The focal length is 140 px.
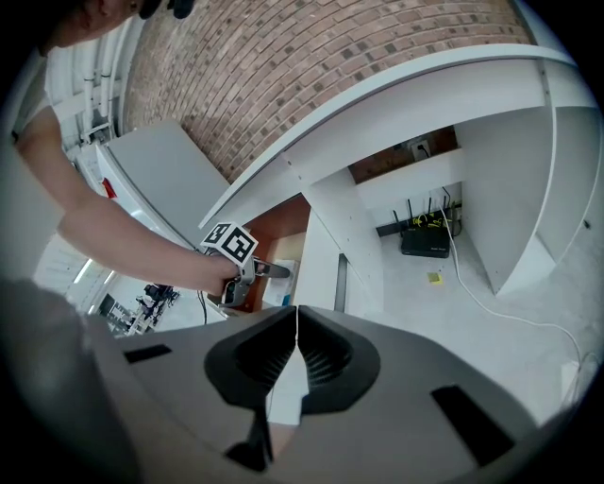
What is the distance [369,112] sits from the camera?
147 mm

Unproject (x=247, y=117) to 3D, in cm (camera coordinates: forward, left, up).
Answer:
(63.1, 29.6, 67.8)

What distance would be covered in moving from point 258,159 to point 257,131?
729mm

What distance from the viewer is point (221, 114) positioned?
0.64 meters

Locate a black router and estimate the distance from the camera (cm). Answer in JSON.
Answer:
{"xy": [427, 243], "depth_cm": 60.0}

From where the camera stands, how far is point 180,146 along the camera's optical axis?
2.177 feet

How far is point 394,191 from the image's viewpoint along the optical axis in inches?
22.86

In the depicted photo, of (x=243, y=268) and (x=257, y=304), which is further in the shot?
(x=257, y=304)

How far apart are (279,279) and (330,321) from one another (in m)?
0.33

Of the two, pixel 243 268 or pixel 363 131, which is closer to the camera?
pixel 363 131

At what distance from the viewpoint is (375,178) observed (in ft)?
1.88

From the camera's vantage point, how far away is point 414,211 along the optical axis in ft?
2.20

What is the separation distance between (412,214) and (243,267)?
881 millimetres

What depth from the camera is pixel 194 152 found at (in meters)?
0.74

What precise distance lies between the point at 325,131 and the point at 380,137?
0.08 metres

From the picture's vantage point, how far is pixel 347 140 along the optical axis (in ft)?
0.60

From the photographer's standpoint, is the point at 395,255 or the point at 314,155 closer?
the point at 314,155

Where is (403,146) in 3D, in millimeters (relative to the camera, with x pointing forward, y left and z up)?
(549, -511, 458)
